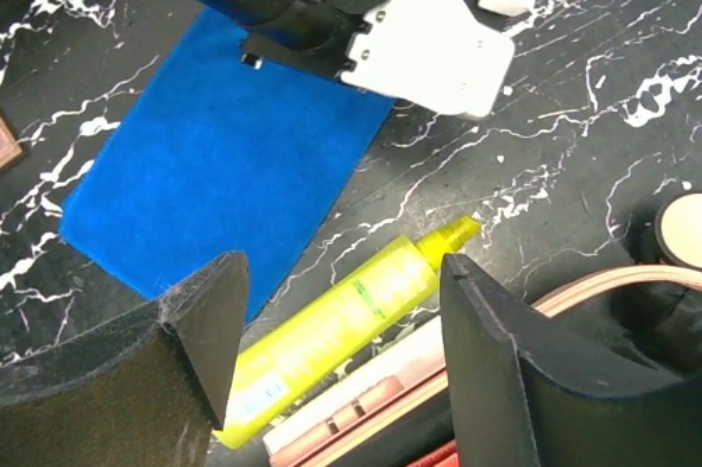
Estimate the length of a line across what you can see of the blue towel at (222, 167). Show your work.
True size ≈ 15.9 cm
Opposite edges: (133, 108), (315, 230)
Apparent size = √((315 − 133)² + (230 − 108)²) = 219 px
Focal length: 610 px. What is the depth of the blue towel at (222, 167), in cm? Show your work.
Distance from the camera = focal length × true size / apparent size = 610 × 15.9 / 219 = 44.3 cm
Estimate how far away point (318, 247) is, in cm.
41.6
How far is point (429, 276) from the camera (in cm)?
38.2
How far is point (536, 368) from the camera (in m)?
0.075
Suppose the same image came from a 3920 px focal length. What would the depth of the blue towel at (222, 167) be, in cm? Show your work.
Distance from the camera = focal length × true size / apparent size = 3920 × 15.9 / 219 = 284.6 cm
